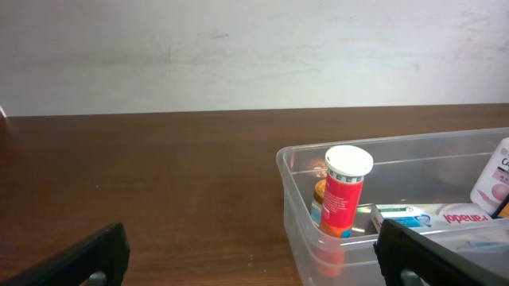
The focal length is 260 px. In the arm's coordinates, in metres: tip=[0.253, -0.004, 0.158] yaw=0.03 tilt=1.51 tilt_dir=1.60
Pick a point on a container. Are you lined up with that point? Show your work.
Container: pixel (428, 167)
Where the gripper would land if lowered vertically: below the image
Gap right in the image ~ 0.220 m
Gap up in the image ~ 0.200 m
Image right, in the arm's axes = (cos(yaw), sin(yaw)) = (cos(0.03), sin(0.03)) = (1.000, 0.030)
Image up, in the arm's axes = (-sin(yaw), cos(yaw)) = (-0.030, 1.000)
Move = gap right * image right + gap up * image up = 0.220 * (1.000, 0.030) + 0.200 * (-0.030, 1.000) = (0.214, 0.207) m
New position = tip + move = (0.253, -0.004) + (0.214, 0.207) = (0.467, 0.203) m
Distance to move = sqrt(0.214**2 + 0.207**2) = 0.298 m
Lined up (within 0.02 m)? 0.298 >= 0.02, so no
